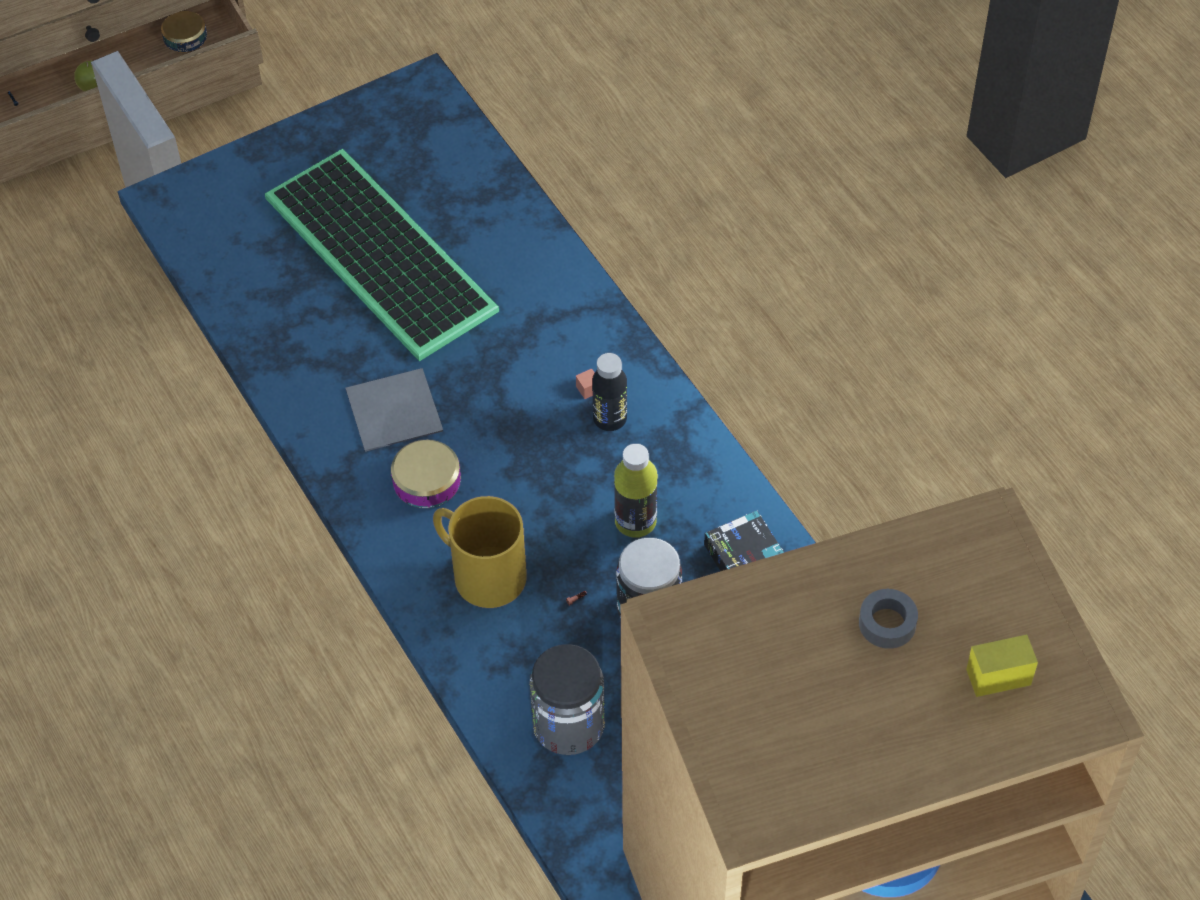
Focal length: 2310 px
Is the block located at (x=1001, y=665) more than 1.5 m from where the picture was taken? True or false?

true

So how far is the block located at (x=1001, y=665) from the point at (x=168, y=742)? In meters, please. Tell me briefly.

Somewhere around 2.00 m.

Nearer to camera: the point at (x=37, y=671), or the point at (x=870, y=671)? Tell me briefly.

the point at (x=870, y=671)

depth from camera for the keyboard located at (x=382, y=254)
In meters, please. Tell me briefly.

3.09 m, roughly.

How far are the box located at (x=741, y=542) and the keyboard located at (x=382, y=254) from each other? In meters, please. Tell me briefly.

Approximately 0.66 m.

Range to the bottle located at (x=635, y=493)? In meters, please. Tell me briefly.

2.77 m, roughly.

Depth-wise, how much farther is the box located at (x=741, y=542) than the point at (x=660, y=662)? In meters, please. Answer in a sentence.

The box located at (x=741, y=542) sits 0.68 m further back.

